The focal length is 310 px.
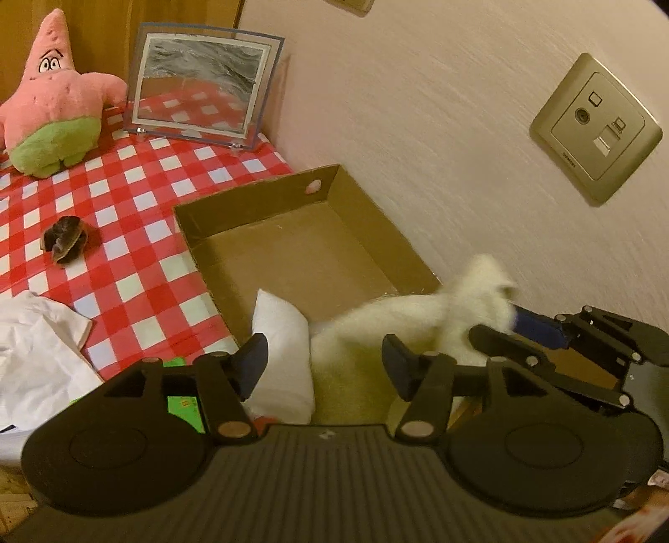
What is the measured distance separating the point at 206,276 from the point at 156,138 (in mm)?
268

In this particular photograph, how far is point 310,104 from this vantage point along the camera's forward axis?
15.22 inches

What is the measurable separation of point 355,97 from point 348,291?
0.227 m

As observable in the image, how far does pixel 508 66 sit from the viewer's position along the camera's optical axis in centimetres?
18.2

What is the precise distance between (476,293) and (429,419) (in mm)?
135

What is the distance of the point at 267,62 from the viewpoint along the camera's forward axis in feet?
1.164

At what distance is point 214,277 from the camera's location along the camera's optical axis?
30.9cm

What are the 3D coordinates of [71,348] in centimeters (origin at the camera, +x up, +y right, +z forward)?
(-7.7, -23.3, 20.6)

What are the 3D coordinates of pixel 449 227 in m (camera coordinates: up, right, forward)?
(0.037, 0.123, 0.295)

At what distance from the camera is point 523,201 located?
0.730ft

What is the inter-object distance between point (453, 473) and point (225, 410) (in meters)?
0.054

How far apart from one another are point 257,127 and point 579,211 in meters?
0.408

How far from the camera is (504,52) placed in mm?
179

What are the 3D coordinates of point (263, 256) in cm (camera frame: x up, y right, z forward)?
(0.9, -7.0, 34.3)

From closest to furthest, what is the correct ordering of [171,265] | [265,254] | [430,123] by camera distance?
1. [430,123]
2. [171,265]
3. [265,254]

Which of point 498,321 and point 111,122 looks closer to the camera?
point 498,321

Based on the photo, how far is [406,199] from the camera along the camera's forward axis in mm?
326

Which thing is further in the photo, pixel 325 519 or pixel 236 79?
pixel 236 79

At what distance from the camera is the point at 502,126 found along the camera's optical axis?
8.33 inches

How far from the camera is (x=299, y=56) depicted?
365mm

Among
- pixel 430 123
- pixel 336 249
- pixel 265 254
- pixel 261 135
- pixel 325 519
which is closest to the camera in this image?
pixel 325 519

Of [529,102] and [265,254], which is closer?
[529,102]

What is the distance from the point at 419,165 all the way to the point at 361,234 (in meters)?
0.126
